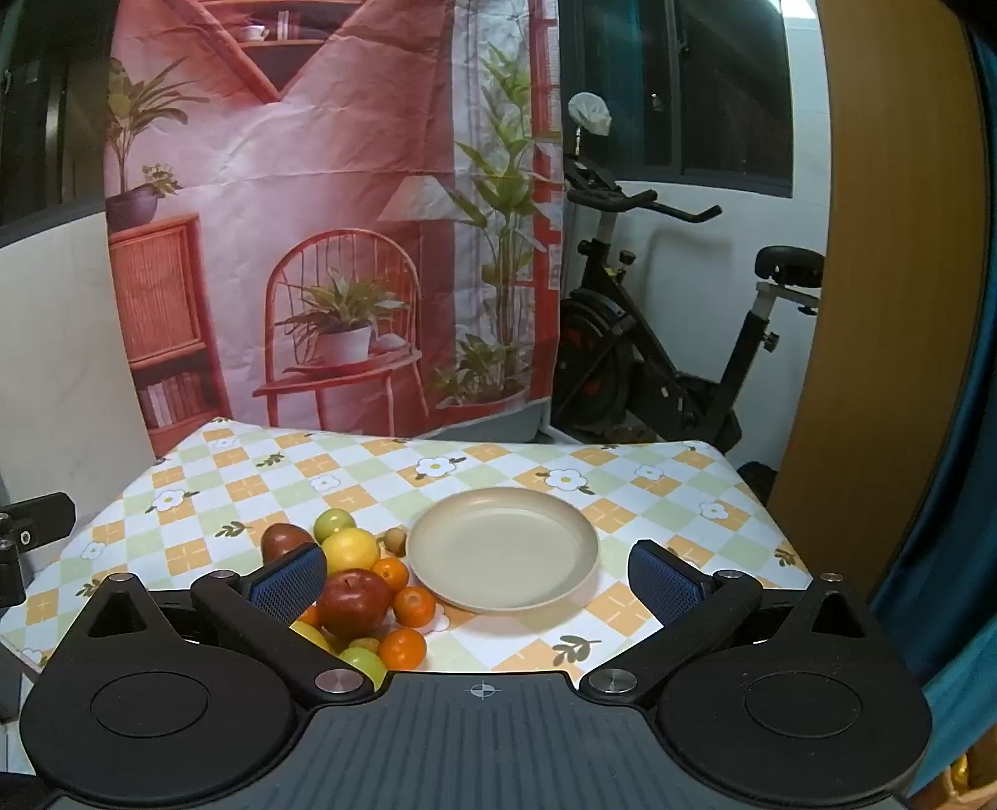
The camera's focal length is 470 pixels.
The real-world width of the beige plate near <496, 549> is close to 8 in.
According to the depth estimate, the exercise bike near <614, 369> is 58 in from the camera.
